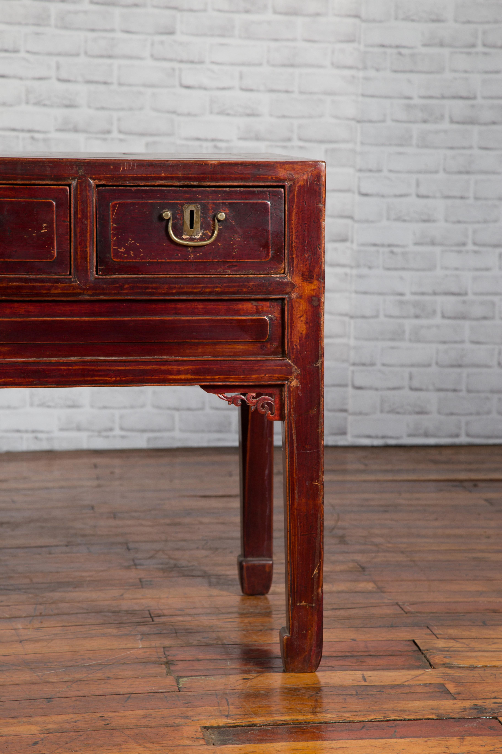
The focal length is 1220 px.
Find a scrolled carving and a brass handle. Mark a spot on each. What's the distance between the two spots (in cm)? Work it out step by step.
Scrolled carving: pixel (251, 402), depth: about 201.8 cm
Brass handle: pixel (192, 243), depth: about 196.5 cm
Difference across the image: about 27.5 cm
Depth difference = 201.8 - 196.5 = 5.3 cm
Distance = sqrt(difference across the image^2 + depth difference^2) = sqrt(27.5^2 + 5.3^2) = 28.0 cm
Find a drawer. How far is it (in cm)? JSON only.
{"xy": [188, 226], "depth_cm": 196.2}
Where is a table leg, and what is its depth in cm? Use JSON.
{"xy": [302, 533], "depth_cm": 204.7}
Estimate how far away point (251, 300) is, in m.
2.001
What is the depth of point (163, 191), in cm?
196.0
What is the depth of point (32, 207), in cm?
194.0
